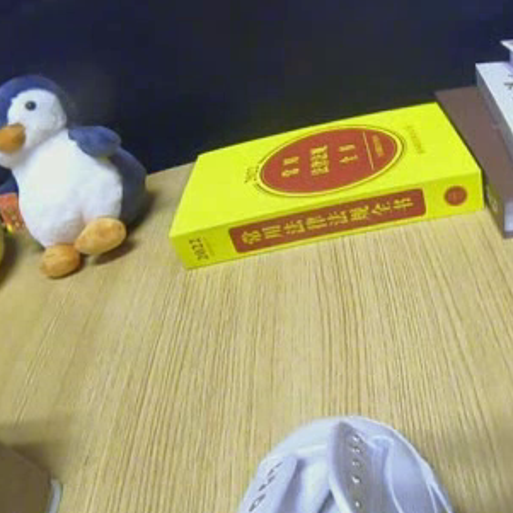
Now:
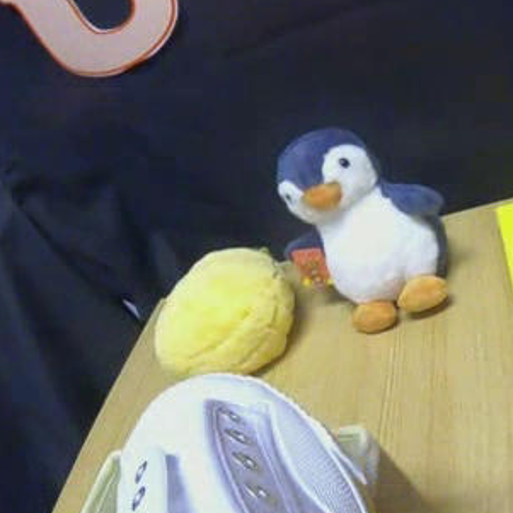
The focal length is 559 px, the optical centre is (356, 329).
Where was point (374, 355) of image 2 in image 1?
[51, 299]
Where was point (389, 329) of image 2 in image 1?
[73, 274]
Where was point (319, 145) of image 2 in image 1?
[13, 90]
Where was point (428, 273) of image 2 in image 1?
[107, 215]
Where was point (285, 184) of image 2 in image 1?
out of view
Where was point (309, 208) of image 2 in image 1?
out of view
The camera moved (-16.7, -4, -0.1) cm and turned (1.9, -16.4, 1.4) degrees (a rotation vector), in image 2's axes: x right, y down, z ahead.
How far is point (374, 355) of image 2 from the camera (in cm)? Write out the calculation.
Same point in image 1: (51, 299)
Lens distortion: too large to triangulate
Estimated depth ≈ 54.9 cm
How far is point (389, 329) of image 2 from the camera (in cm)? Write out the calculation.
Same point in image 1: (73, 274)
Lens distortion: too large to triangulate
Estimated depth ≈ 56.9 cm
